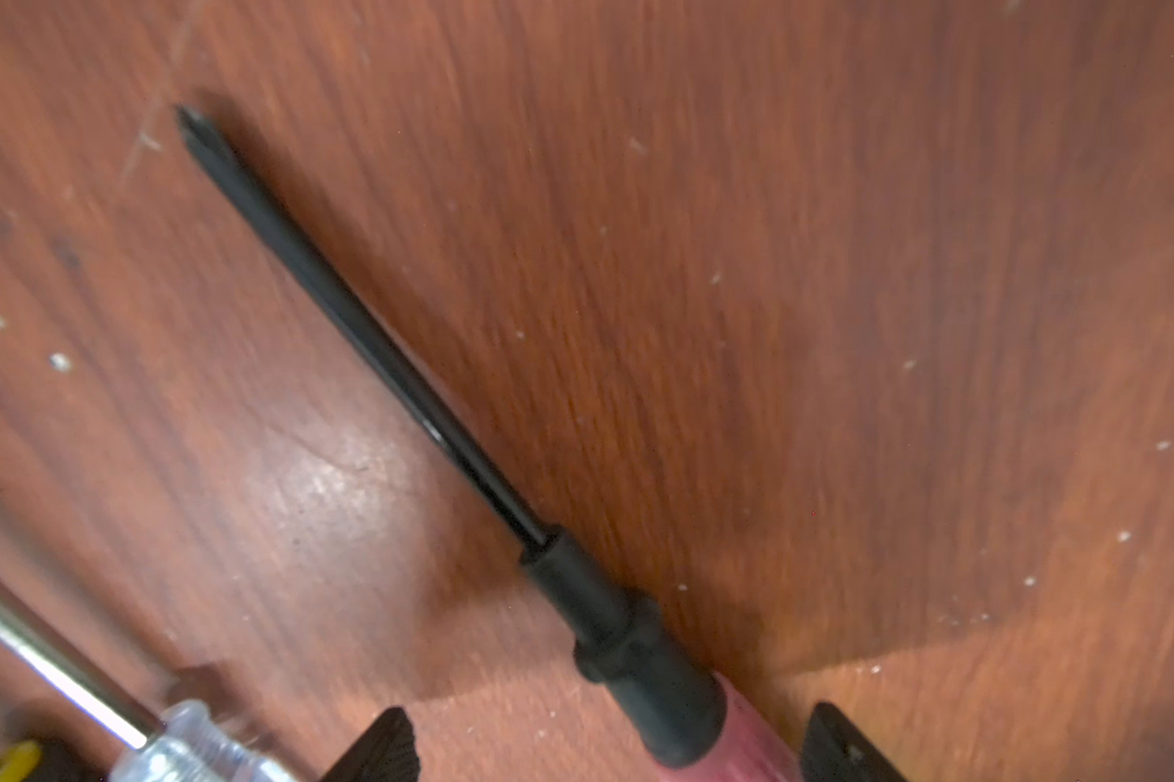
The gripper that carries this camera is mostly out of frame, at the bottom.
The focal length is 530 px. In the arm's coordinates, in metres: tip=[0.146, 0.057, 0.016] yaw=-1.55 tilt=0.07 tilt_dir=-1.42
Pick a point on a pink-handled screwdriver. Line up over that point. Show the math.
Pink-handled screwdriver: at (733, 778)
Going straight down, the gripper lands at: (621, 704)
Offset right in the picture ≈ 0.019 m
Offset up in the picture ≈ -0.004 m
Picture right, in the arm's axes = (cos(yaw), sin(yaw)) = (cos(-1.55), sin(-1.55)) = (0.021, -1.000)
Picture up, in the arm's axes = (-sin(yaw), cos(yaw)) = (1.000, 0.021)
Move = offset right × picture right + offset up × picture up = 0.019 × (0.021, -1.000) + (-0.004) × (1.000, 0.021) = (-0.004, -0.019) m
Target = tip + move = (0.146, 0.057) + (-0.004, -0.019) = (0.142, 0.038) m
Length of the move = √((-0.004)² + (-0.019)²) = 0.019 m
Lined up to begin with (within 0.02 m)? 0.019 < 0.02, so yes
